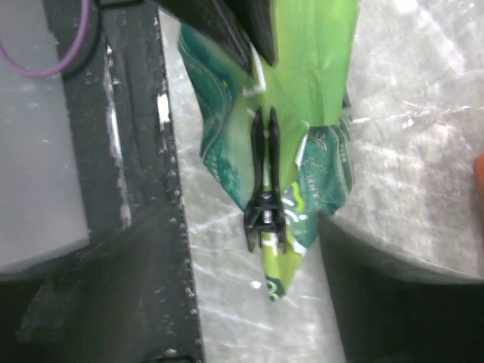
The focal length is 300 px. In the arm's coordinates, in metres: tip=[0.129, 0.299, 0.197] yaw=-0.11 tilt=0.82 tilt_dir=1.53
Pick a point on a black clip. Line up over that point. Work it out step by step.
Black clip: at (265, 215)
Spot straight below the gripper: (257, 187)
Gap right in the picture ≈ 0.014 m
Gap up in the picture ≈ -0.001 m
Picture right, in the arm's axes = (cos(yaw), sin(yaw)) = (cos(-0.11), sin(-0.11)) = (0.994, -0.110)
Picture up, in the arm's axes = (-sin(yaw), cos(yaw)) = (0.110, 0.994)
Move = gap right × picture right + gap up × picture up = 0.014 × (0.994, -0.110) + (-0.001) × (0.110, 0.994) = (0.014, -0.003) m
Goal = tip + move = (0.129, 0.299) + (0.014, -0.003) = (0.143, 0.296) m
Length of the move = √(0.014² + (-0.003)²) = 0.014 m
Lined up before the move (within 0.02 m)? 0.014 < 0.02, so yes
